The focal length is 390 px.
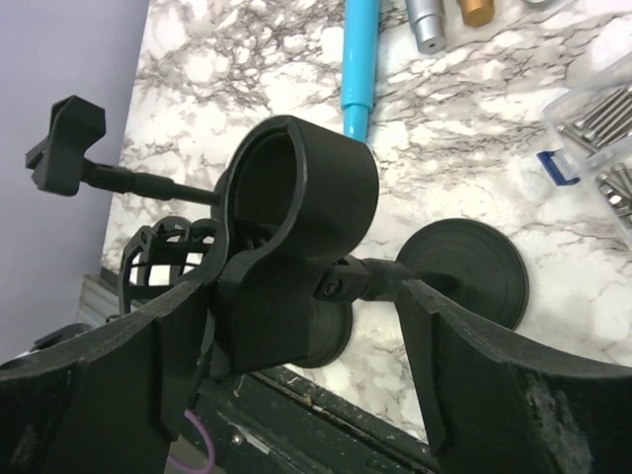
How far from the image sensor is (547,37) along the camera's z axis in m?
0.298

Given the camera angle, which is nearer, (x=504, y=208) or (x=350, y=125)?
(x=504, y=208)

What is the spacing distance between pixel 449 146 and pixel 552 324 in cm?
16.4

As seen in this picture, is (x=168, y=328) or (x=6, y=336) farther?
(x=6, y=336)

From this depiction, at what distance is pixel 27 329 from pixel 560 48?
858 millimetres

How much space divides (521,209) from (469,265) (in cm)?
5.9

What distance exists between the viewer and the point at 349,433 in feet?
1.230

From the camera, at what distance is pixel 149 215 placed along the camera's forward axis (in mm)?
621

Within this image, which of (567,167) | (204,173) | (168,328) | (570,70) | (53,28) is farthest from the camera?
(53,28)

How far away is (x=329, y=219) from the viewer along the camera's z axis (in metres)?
0.123

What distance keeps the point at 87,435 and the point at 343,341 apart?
0.317 metres

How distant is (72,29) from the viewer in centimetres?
64.5

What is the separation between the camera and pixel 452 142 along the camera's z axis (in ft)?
1.104

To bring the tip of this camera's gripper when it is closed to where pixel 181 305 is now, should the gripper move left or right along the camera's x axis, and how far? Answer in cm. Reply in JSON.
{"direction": "left", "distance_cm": 3.7}

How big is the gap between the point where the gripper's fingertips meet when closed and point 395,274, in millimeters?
92

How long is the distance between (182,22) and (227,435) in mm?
613

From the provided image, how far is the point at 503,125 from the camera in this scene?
312mm

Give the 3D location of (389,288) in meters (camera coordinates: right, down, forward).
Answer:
(0.040, 0.028, 0.221)

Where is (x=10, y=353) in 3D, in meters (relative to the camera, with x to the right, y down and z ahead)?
(-0.537, 0.198, 0.668)

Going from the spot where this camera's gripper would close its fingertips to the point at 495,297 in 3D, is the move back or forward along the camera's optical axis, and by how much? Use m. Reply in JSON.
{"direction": "forward", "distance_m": 0.140}

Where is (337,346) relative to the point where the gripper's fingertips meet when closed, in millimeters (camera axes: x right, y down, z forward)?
(24, 84, 227)

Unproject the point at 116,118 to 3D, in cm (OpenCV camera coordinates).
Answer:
(-38.1, -22.6, 72.2)

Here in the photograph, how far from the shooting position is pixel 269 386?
0.441 metres

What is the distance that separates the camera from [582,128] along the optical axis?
0.902ft

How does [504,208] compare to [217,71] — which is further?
[217,71]

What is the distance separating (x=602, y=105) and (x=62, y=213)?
78.1cm

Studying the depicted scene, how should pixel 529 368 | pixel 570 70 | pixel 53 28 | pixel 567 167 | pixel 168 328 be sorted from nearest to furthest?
pixel 529 368 < pixel 168 328 < pixel 567 167 < pixel 570 70 < pixel 53 28
